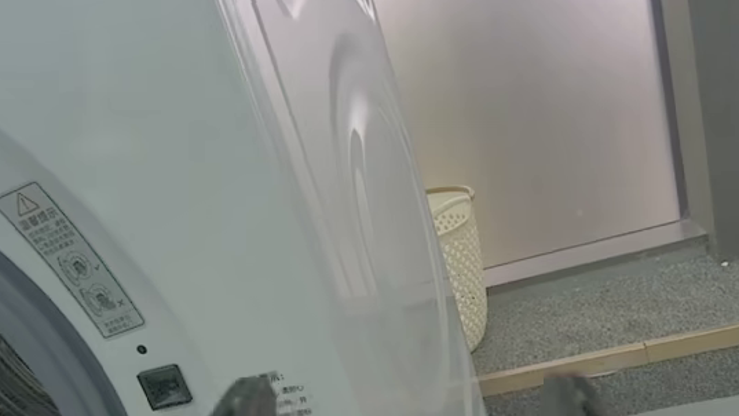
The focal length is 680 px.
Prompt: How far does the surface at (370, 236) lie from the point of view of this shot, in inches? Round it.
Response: 17 in

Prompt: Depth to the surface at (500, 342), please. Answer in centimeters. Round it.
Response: 109 cm

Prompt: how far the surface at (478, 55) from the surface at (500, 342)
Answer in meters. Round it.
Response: 0.47 m

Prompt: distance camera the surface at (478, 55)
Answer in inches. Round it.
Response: 45 in

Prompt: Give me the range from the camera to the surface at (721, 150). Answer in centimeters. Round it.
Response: 105 cm

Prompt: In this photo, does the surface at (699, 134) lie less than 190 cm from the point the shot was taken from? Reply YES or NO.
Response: YES

